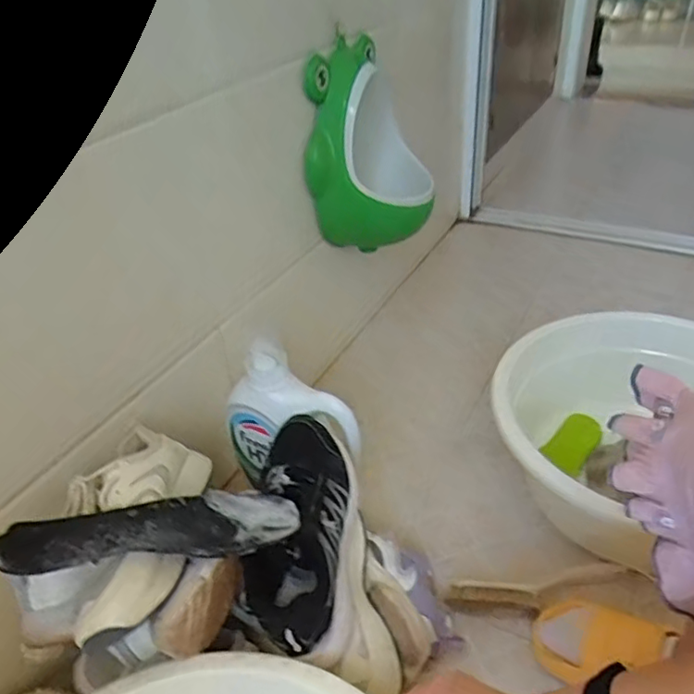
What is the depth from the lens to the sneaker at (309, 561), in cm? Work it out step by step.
Edges: (322, 423), (287, 655)
Real size parallel to the image plane ≈ 26.6 cm
Size in the image = √((322 - 287)² + (655 - 423)²) = 235 px
Focal length ≈ 600 px
Depth = focal length · real size / size in the image = 600 · 26.6 / 235 = 67.9 cm
